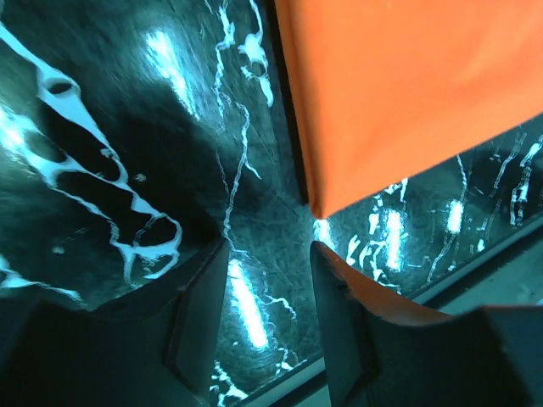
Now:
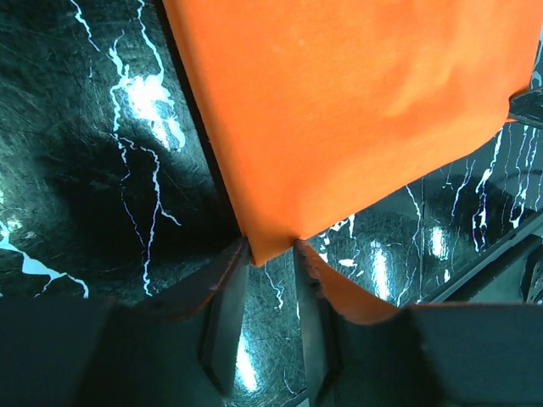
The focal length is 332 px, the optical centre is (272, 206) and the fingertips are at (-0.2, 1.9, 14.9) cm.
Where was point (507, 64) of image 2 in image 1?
out of view
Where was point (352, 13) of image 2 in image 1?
out of view
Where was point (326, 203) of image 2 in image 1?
[390, 162]
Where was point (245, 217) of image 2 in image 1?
[319, 172]
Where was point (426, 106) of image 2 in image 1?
[494, 74]
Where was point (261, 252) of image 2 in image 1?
[327, 206]
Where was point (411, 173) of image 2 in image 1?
[468, 140]
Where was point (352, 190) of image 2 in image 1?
[414, 152]
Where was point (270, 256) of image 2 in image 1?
[332, 210]
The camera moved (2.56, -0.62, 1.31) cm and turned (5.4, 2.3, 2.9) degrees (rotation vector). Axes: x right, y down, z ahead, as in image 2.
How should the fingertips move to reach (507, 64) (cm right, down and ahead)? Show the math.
In image 1: out of view, so can't triangulate
Depth by eye ≈ 20.3 cm
Right of the camera ≈ 14.6 cm
Down from the camera ≈ -8.8 cm
From the fingertips = (right, down, depth) − fingertips = (14.6, -8.8, 20.3) − (-0.2, 1.9, 14.9) = (14.8, -10.7, 5.4) cm
Between the fingers? no
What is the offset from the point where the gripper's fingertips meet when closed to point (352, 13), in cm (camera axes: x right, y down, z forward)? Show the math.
In image 1: out of view, so can't triangulate
Depth by eye ≈ 13.1 cm
Right of the camera = (x − centre x) × depth ÷ focal length = (352 − 272) × 13.1 ÷ 332 = 3.2 cm
Down from the camera = (y − centre y) × depth ÷ focal length = (13 − 206) × 13.1 ÷ 332 = -7.6 cm
From the fingertips = (right, down, depth) − fingertips = (3.2, -7.6, 13.1) − (-0.2, 1.9, 14.9) = (3.4, -9.5, -1.8) cm
Between the fingers? no
